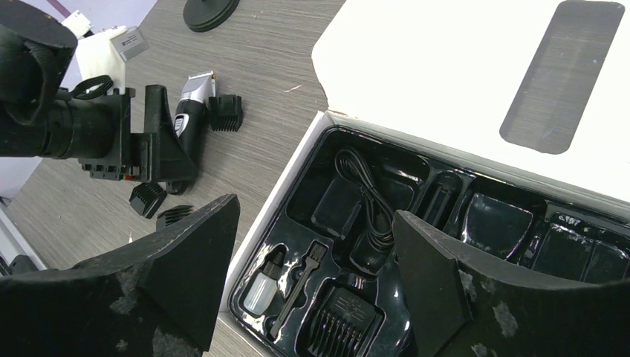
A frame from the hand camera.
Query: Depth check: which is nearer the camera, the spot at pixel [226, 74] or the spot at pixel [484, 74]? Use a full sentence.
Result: Comparing the spot at pixel [226, 74] with the spot at pixel [484, 74], the nearer to the camera is the spot at pixel [484, 74].
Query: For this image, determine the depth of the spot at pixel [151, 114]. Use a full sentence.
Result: The spot at pixel [151, 114] appears at a camera distance of 0.33 m.
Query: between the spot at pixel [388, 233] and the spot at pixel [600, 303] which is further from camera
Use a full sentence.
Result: Comparing the spot at pixel [600, 303] and the spot at pixel [388, 233], the more distant object is the spot at pixel [388, 233].
